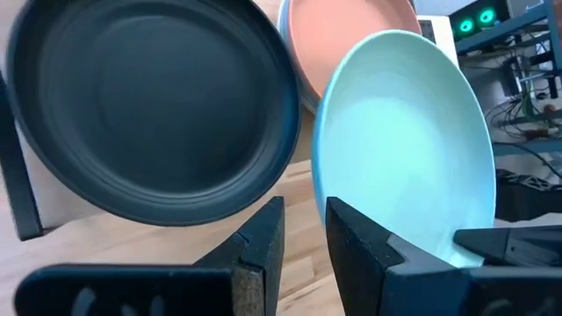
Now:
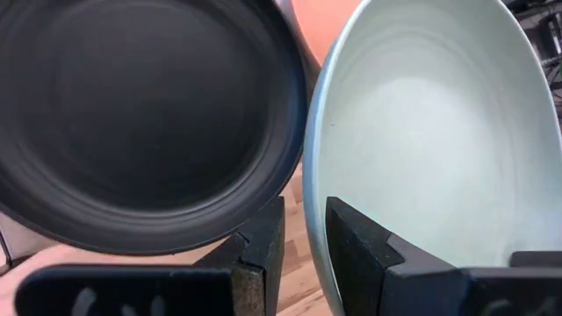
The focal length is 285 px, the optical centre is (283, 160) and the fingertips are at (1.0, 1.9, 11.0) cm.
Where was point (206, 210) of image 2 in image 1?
[214, 194]
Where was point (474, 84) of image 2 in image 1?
[431, 106]
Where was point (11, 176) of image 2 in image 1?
[64, 155]
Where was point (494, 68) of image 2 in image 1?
[446, 96]
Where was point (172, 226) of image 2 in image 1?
[185, 205]
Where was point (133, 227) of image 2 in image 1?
[154, 204]
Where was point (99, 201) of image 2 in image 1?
[128, 181]
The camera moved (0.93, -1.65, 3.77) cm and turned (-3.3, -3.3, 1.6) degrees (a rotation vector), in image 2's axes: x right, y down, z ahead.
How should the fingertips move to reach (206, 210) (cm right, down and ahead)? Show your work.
Match in image 1: (214, 194)
Lens distortion: small
Without the rotation = (214, 194) rotated by (3.3, 3.3, -1.6) degrees = (232, 179)
Disparity in y = 179 − 210 = -31 px
Pixels from centre = 179 − 160 = 19 px
Depth = (focal length × move down − pixels from centre × move ahead) / disparity = (285 × (-1.65) − 19 × 3.77) / (-31) = (-470.25 − 71.63) / (-31) = -541.88 / (-31) = 17.5 cm
Right of the camera = (x − centre x) × depth / focal length = (206 − 283) × 17.5 / 285 = -4.7 cm
Down from the camera = (y − centre y) × depth / focal length = (210 − 160) × 17.5 / 285 = 3.1 cm
From the fingertips = (right, down, depth) − fingertips = (-4.7, 3.1, 17.5) − (1.0, 1.9, 11.0) = (-5.7, 1.2, 6.5) cm
Between the fingers? no
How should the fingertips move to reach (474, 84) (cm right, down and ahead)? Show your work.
Match in image 1: (431, 106)
Lens distortion: small
Without the rotation = (431, 106) rotated by (3.3, 3.3, -1.6) degrees = (453, 82)
Disparity in x = 453 − 474 = -21 px
Pixels from centre = 453 − 283 = 170 px
Depth = (focal length × move right − pixels from centre × move ahead) / disparity = (285 × 0.93 − 170 × 3.77) / (-21) = (265.05 − 640.9) / (-21) = -375.85 / (-21) = 17.9 cm
Right of the camera ≈ 12.2 cm
Down from the camera ≈ -4.8 cm
From the fingertips = (right, down, depth) − fingertips = (12.2, -4.8, 17.9) − (1.0, 1.9, 11.0) = (11.2, -6.7, 6.9) cm
Between the fingers? no
